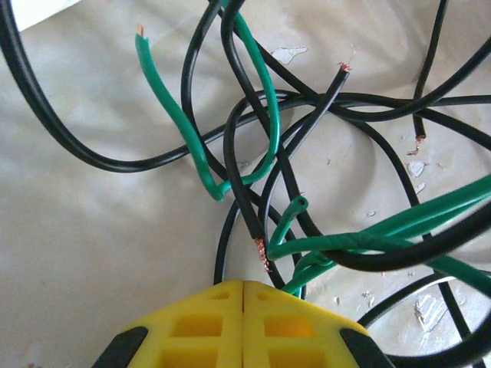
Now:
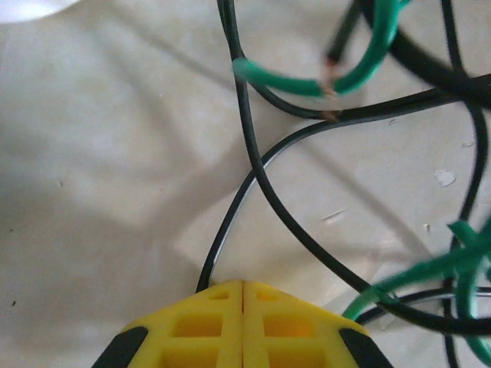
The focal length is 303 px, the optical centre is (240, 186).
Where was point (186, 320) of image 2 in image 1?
on the gripper
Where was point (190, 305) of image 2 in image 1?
on the gripper
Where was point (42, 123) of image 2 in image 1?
out of view
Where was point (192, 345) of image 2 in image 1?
on the gripper
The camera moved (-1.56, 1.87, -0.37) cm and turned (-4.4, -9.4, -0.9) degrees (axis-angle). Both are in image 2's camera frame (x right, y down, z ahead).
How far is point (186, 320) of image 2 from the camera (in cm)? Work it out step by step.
In image 1: it moves with the camera, so can't triangulate
Depth: about 7.2 cm
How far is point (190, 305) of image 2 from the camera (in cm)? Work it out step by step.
In image 1: it moves with the camera, so can't triangulate
Depth: about 7.4 cm
